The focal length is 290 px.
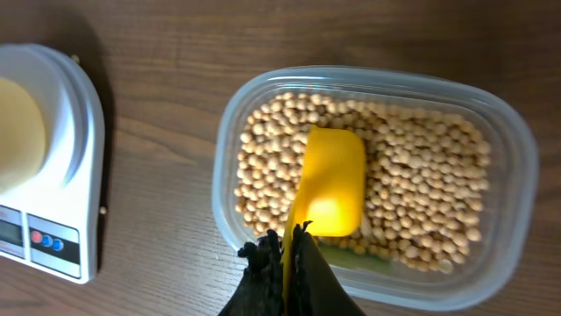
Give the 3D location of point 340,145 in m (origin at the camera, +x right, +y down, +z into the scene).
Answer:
(0.034, -0.006, 0.154)

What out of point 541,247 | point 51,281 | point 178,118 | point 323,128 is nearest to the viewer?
point 323,128

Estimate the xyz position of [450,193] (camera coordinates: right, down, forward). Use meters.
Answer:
(0.098, 0.021, 0.159)

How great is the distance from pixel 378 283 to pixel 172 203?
0.19 meters

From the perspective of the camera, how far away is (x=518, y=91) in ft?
0.62

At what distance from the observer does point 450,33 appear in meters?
0.20

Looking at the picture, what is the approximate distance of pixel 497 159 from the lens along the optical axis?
0.14 m

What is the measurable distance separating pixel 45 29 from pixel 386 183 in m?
0.35

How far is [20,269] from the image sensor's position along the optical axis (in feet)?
1.04

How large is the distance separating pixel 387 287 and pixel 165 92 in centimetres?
23.0

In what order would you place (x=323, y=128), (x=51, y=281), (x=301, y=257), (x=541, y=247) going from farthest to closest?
(x=51, y=281) > (x=541, y=247) > (x=323, y=128) > (x=301, y=257)

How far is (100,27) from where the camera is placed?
269 millimetres

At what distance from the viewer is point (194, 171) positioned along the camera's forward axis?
0.833 feet

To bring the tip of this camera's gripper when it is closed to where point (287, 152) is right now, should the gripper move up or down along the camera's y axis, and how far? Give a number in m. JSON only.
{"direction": "up", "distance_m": 0.037}

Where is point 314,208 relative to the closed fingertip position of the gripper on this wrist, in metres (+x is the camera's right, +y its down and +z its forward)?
(0.019, -0.008, 0.053)

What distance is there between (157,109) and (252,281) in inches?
8.98

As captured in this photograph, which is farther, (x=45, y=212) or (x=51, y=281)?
(x=51, y=281)

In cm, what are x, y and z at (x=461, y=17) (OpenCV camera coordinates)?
(12.7, -9.6, 19.5)

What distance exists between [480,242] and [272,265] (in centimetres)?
12.8

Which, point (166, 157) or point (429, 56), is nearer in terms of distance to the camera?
point (429, 56)

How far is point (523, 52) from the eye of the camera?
0.19 metres

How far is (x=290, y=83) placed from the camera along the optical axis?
0.16 metres

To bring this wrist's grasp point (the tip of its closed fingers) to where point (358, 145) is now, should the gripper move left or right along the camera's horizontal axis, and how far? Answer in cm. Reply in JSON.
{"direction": "right", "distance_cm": 4.5}

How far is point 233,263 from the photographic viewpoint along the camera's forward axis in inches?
9.85

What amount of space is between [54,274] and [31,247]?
1.44 inches

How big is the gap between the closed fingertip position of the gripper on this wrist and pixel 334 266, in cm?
7.9

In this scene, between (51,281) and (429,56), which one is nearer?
(429,56)
